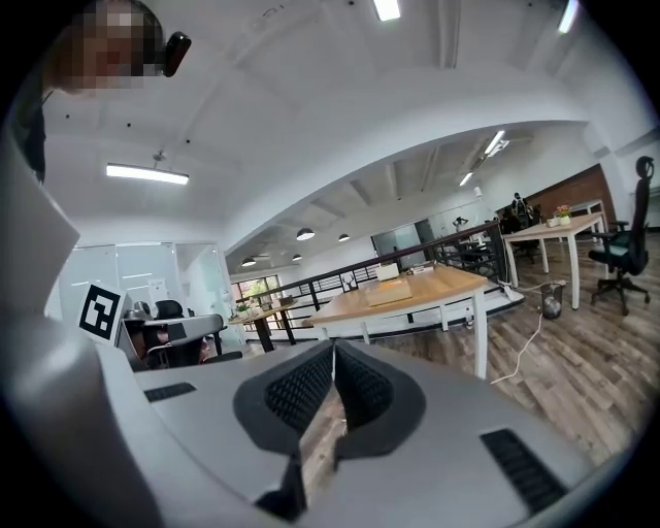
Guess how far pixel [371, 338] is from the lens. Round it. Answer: Its depth is about 1.86 meters.
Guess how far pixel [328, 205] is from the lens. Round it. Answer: Its depth is about 5.91 meters.
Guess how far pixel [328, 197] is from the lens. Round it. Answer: Its depth is about 5.33 meters.
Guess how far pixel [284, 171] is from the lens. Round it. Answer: Its depth is about 2.37 meters.
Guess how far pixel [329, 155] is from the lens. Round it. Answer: Its depth is about 1.99 meters.
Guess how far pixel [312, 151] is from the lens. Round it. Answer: Its depth is about 2.10 meters.
